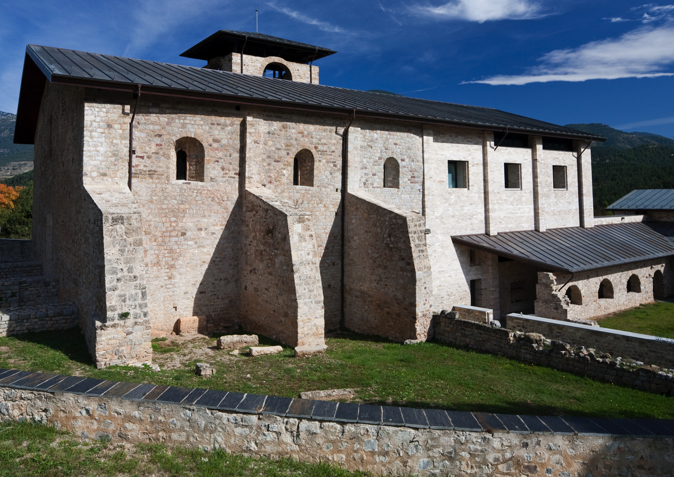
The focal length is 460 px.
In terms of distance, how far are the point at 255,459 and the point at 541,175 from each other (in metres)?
17.6

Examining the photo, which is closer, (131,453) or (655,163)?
(131,453)

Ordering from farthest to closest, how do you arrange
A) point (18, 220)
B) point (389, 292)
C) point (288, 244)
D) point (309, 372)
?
point (18, 220), point (389, 292), point (288, 244), point (309, 372)

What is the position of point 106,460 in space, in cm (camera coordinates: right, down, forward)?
(-234, 225, 466)

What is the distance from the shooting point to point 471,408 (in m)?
7.37

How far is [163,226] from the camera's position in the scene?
37.3 ft

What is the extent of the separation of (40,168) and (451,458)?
722 inches

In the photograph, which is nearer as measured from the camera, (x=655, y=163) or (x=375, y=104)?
(x=375, y=104)

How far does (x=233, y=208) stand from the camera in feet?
40.6

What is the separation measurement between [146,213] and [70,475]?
759cm

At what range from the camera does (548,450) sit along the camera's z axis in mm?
4668

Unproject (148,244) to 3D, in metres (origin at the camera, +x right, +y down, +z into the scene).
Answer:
(-4.59, 0.15, 11.20)

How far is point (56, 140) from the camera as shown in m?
13.7

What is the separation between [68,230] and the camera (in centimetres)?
1240

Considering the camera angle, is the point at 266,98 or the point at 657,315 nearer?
the point at 266,98

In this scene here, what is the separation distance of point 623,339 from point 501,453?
8.18 meters

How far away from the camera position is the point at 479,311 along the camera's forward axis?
13.1m

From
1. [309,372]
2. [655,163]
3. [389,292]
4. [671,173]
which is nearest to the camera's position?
[309,372]

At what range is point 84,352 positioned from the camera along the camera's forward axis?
9.03m

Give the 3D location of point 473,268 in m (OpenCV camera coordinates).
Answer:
(5.02, 1.10, 16.88)

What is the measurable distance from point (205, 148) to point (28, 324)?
5843 millimetres

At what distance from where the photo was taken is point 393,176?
15.3 m

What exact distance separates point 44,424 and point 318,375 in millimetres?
4816
